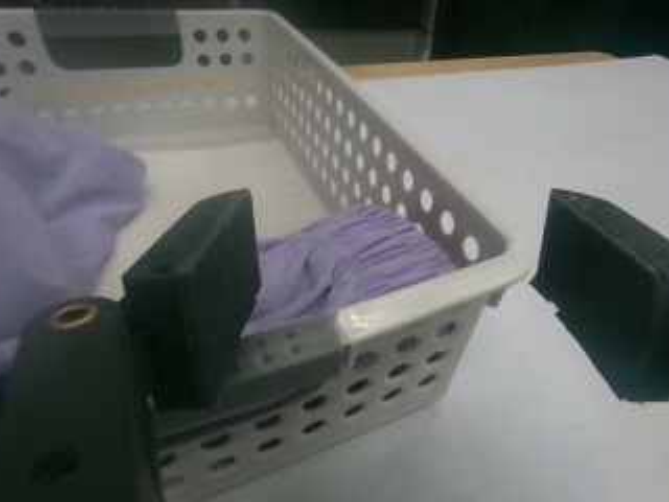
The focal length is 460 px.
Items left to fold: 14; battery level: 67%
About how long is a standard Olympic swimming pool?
An Olympic swimming pool is 50 metres long.
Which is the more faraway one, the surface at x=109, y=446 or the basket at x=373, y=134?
Of the surface at x=109, y=446 and the basket at x=373, y=134, the more distant from the viewpoint is the basket at x=373, y=134.
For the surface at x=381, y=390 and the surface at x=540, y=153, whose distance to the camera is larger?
Between the surface at x=381, y=390 and the surface at x=540, y=153, the greater distance from the camera belongs to the surface at x=540, y=153.
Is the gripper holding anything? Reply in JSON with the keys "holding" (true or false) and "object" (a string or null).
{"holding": false, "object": null}
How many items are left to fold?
There are 14 items left to fold.
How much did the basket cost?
The photo doesn't show what the basket cost, so I can't tell.
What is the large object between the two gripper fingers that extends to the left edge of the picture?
It is a white plastic basket with holes in its sides and grey handles.
